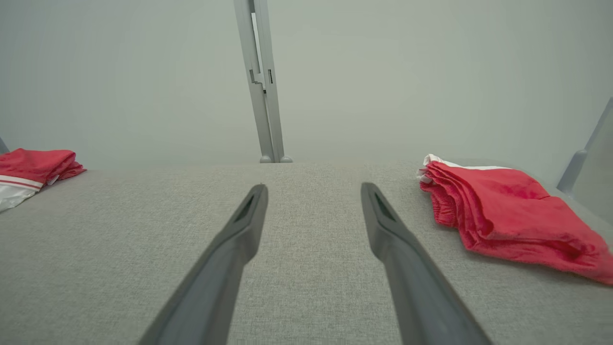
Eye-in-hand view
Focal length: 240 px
The depth at the point at 133,93 is 702 mm.
The point at 550,268 has a depth from the camera of 221 mm.
In camera coordinates, the point at 176,229 has a depth of 291 mm.
The distance from the camera to the point at 462,284 is 212 mm.
The point at 72,212 has a depth from the camera of 339 mm.
The actual distance between the point at 462,284 and the point at 550,268 is close to 97 mm.
The point at 241,80 appears at a camera distance of 667 mm.
